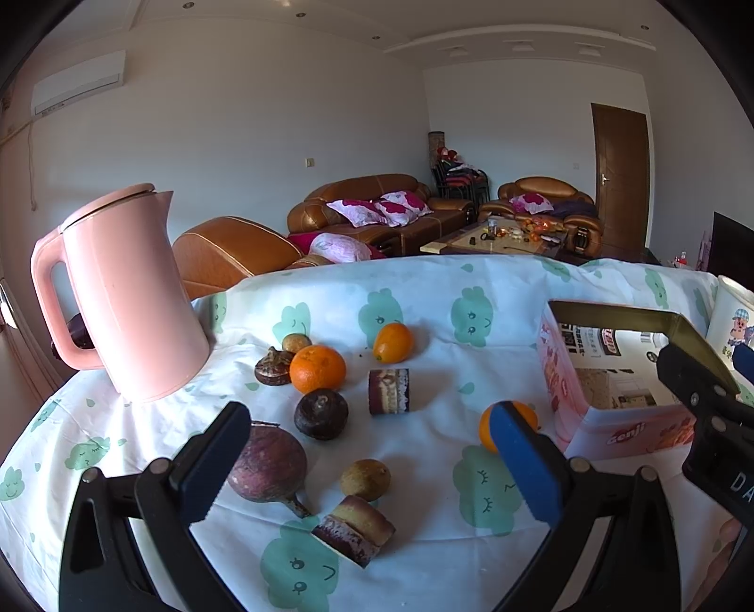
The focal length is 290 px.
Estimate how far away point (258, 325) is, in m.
0.313
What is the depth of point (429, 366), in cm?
25.2
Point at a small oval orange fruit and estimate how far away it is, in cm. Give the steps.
Location: (394, 342)
Opposite edges: (376, 338), (412, 348)
Size in the image = √((412 - 376)² + (348 - 338)²) = 37 px
Real size ≈ 3.4 cm
Distance from the camera = focal length · real size / size in the image = 290 · 3.4 / 37 = 26.6 cm
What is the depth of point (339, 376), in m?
0.230
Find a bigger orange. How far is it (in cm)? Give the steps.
Location: (318, 366)
Opposite edges: (289, 372), (345, 364)
Size in the image = √((345 - 289)² + (372 - 364)²) = 57 px
Real size ≈ 4.6 cm
Distance from the camera = focal length · real size / size in the image = 290 · 4.6 / 57 = 23.4 cm
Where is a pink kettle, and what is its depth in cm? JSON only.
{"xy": [147, 336], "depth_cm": 22.6}
